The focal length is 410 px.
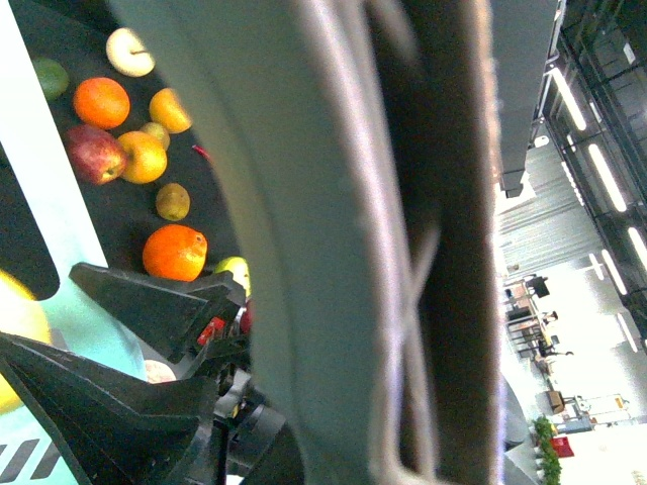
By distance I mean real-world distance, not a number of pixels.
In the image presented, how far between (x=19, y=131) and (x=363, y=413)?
151 mm

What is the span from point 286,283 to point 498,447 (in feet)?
0.153

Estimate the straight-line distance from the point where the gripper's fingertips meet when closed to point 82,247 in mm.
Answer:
109

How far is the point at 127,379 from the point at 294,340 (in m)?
0.127

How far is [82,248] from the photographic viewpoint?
5.78 inches

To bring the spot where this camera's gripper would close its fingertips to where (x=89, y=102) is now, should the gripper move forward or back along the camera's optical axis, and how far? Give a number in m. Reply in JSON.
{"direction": "forward", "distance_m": 0.482}

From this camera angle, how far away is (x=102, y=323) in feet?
0.482

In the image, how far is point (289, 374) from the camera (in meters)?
0.064

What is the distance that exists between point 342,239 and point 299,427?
0.107 ft

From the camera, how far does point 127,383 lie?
5.95 inches

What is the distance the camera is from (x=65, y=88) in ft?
1.878

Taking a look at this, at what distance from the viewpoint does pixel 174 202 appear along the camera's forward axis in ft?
2.206

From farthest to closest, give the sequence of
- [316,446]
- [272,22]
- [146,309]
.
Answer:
[146,309] > [316,446] > [272,22]

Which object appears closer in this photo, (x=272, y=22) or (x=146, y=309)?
(x=272, y=22)

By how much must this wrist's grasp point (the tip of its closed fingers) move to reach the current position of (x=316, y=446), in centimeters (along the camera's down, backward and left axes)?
(0.9, 4.1, 1.0)

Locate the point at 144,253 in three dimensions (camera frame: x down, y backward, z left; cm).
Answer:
(1.0, -59.8, 26.6)

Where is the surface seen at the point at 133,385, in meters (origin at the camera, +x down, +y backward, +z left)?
(0.052, -0.148, 0.070)

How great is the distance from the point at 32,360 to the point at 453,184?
0.515 ft

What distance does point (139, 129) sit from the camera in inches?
27.46

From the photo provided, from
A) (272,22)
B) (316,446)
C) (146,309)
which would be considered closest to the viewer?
(272,22)

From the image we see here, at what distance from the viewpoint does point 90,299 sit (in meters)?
0.147

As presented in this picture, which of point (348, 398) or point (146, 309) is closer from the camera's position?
point (348, 398)

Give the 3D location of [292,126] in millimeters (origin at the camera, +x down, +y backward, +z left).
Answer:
(-13, -44, 3)

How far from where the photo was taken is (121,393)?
0.142 meters

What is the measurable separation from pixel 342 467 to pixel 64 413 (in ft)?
0.411
